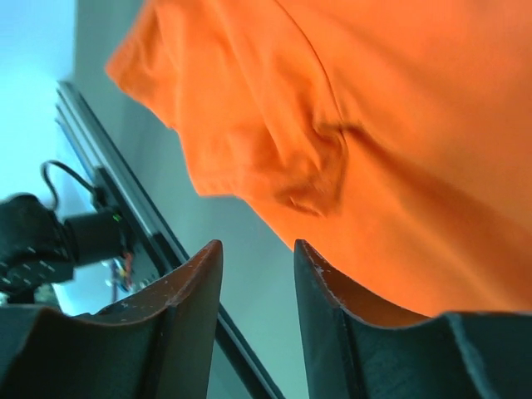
remaining stroke from the jaw tips to the orange t-shirt at [374, 125] - 4.1 cm
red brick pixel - can't see any red brick
